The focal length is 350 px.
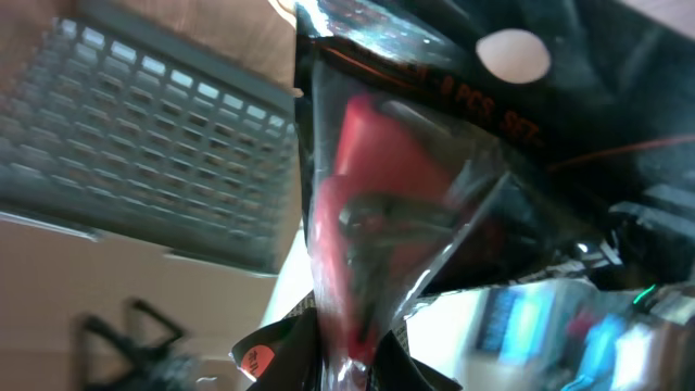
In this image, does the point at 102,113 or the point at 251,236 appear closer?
the point at 102,113

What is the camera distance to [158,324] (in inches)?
16.16

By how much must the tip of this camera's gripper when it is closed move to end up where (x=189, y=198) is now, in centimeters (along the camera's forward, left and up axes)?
(37.7, 20.7, 3.0)

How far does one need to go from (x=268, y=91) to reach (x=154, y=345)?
0.371 m

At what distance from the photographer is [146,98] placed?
1.485ft

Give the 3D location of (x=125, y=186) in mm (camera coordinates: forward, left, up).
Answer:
(437, 273, 10)

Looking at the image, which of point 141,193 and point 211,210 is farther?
point 211,210

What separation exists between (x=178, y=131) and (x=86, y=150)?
0.106 meters

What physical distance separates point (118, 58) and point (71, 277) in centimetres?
47.9

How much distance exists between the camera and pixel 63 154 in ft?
1.341

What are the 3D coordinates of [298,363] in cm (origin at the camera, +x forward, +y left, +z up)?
(6.4, 0.8, -3.1)

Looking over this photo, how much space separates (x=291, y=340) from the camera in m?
0.072

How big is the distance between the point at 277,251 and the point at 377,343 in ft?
1.568

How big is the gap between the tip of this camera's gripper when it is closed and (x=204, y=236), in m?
0.431

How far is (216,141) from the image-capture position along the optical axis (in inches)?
19.36

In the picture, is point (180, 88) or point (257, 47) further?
point (180, 88)

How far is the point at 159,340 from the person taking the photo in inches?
15.94

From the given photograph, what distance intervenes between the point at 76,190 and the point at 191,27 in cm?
24.0

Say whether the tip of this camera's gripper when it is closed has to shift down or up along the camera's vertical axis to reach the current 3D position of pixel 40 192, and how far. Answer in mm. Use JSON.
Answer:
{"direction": "up", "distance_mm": 37}

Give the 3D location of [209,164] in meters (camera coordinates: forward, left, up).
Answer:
(0.485, 0.186, 0.042)

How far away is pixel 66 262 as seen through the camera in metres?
0.675

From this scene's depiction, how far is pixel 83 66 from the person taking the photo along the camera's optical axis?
1.385ft

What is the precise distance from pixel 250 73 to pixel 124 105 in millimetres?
173

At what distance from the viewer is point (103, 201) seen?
0.425 m
